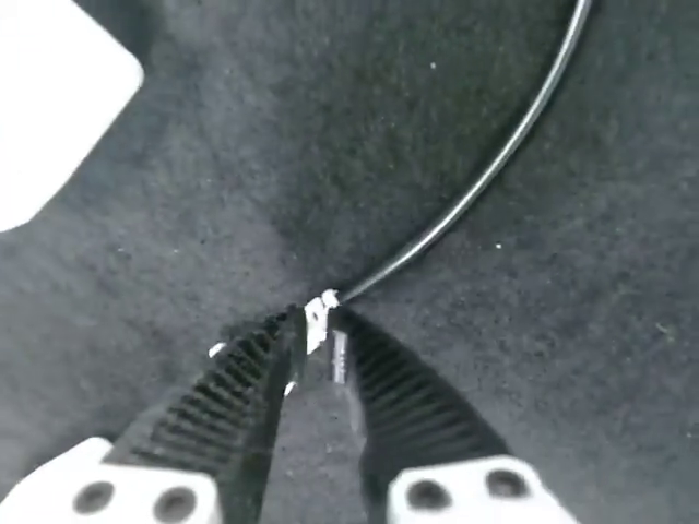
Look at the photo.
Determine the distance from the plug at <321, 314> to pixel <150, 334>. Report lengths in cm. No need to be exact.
5 centimetres

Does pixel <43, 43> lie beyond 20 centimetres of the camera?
no

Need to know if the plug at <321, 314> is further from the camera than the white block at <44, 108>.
yes

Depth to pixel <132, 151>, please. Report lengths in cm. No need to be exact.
12 centimetres

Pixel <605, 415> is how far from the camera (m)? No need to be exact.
0.13 metres

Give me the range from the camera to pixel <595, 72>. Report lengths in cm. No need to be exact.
10 centimetres

